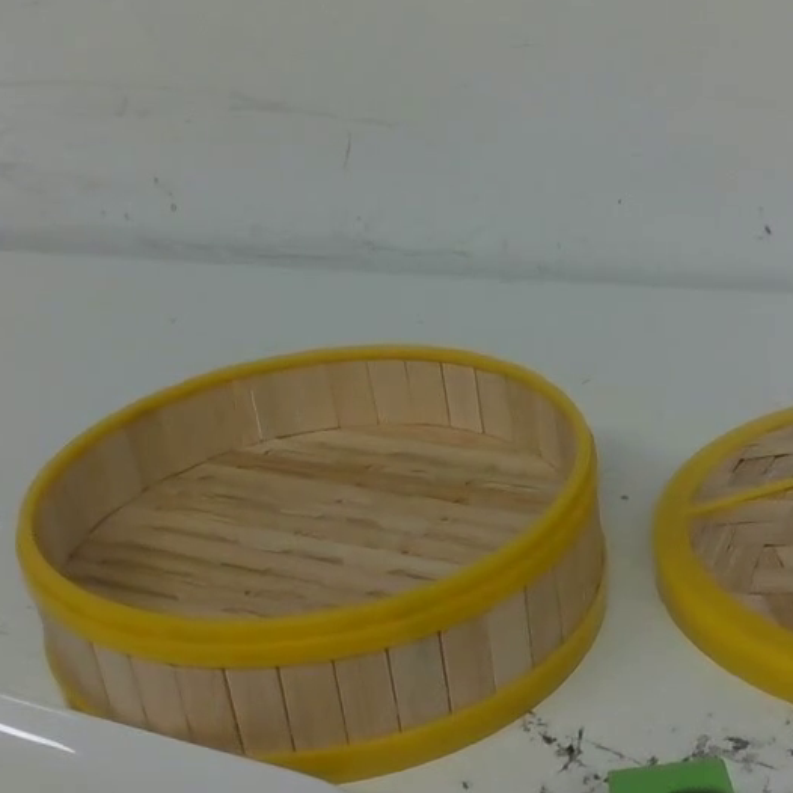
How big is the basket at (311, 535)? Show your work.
True span ~ 19.8 cm
Edge pixels: (43, 623), (596, 512)
Span in pixels = sqrt((596 - 43)**2 + (623 - 512)**2) = 564 px
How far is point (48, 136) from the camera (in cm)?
95.0
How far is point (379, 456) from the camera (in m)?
0.61
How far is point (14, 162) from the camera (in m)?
0.97
